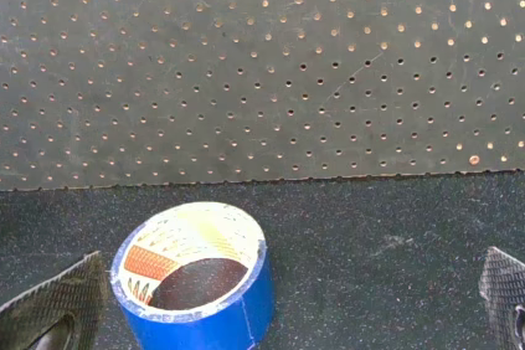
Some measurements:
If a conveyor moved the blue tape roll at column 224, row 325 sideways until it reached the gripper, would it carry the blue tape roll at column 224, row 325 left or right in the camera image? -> Right.
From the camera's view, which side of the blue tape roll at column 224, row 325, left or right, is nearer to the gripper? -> Right.
